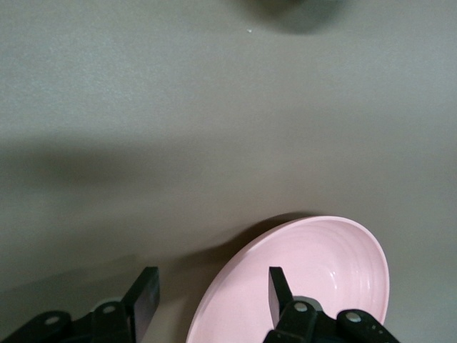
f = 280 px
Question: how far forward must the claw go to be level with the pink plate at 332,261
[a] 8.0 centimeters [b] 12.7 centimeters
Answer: a

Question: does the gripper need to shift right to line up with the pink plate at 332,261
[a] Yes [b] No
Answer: a

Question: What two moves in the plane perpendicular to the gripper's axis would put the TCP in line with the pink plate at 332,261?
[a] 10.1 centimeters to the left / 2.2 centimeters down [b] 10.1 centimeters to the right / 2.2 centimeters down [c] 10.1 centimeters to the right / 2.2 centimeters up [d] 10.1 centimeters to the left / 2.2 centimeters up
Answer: b

